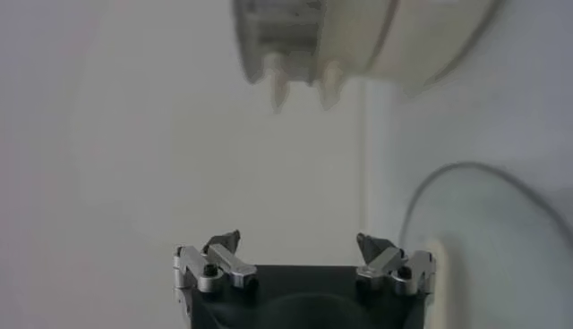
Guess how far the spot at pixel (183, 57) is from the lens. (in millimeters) 664 mm.
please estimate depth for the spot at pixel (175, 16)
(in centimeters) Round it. The depth is 67 cm.
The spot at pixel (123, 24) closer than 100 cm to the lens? Yep.
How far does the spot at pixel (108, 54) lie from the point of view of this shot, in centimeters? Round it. The depth is 66 cm.
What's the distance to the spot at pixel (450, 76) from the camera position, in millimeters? It's roughly 309 mm from the lens.
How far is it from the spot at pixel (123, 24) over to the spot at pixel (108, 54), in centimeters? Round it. Roughly 8 cm.
